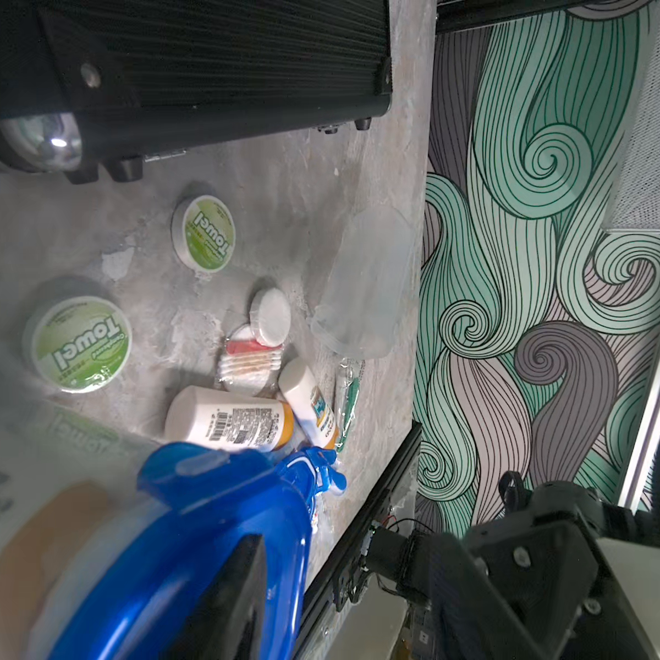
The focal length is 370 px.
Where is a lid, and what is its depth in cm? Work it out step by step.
Location: (270, 308)
Endpoints: (270, 288), (270, 346)
Apparent span = 346 − 288 = 58 px
Actual span ≈ 4.5 cm
Depth = focal length × actual span / apparent span = 370 × 4.5 / 58 = 28.7 cm
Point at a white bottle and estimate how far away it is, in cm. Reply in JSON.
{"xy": [300, 388], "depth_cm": 34.0}
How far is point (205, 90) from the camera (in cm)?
16.2
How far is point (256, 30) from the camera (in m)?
0.18
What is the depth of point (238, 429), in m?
0.27
